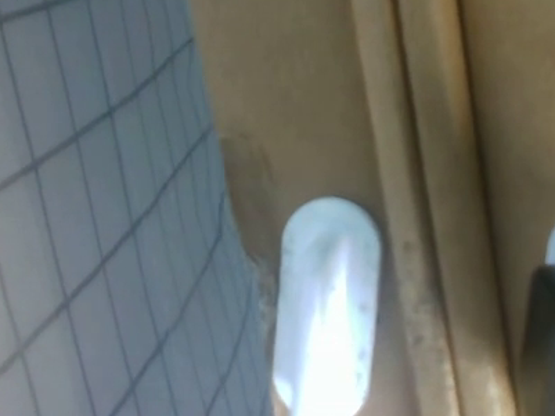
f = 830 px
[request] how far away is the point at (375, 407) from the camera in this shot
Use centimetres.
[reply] Roughly 14.0 centimetres.
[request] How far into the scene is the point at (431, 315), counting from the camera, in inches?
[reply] Roughly 5.2 inches.
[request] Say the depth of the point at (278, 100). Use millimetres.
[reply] Roughly 126 millimetres.
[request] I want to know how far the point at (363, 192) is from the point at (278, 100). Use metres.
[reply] Roughly 0.019 metres.
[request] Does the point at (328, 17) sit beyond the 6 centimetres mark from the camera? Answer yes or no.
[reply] Yes.
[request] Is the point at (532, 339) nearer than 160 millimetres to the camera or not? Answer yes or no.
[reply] Yes.
